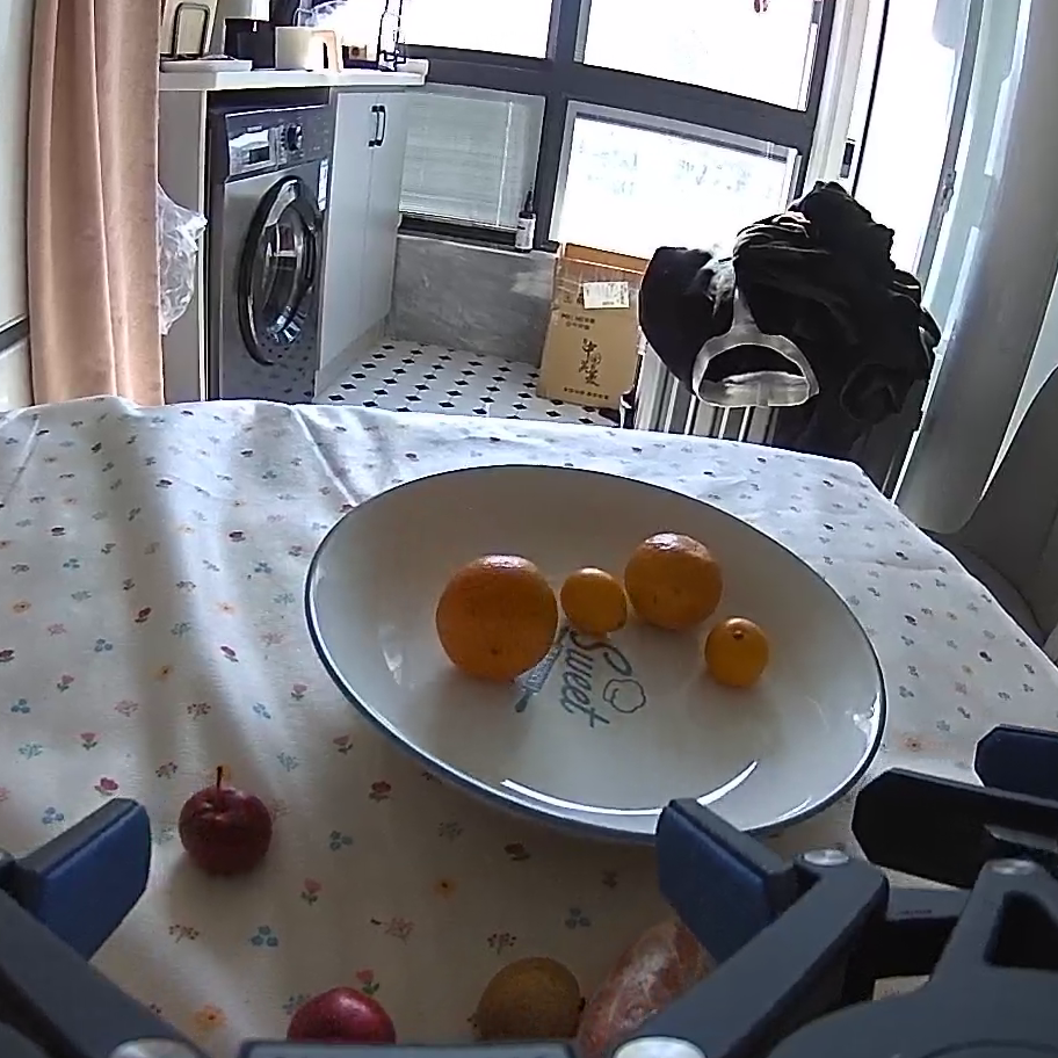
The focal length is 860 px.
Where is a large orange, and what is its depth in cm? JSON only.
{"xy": [495, 615], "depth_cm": 28.5}
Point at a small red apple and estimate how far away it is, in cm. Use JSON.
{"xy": [223, 830], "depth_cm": 22.6}
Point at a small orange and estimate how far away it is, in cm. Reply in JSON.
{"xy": [594, 601], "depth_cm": 32.2}
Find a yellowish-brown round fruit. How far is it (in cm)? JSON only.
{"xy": [528, 998], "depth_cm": 18.7}
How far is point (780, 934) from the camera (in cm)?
7.6
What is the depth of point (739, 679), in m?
0.31
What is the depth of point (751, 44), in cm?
205.0
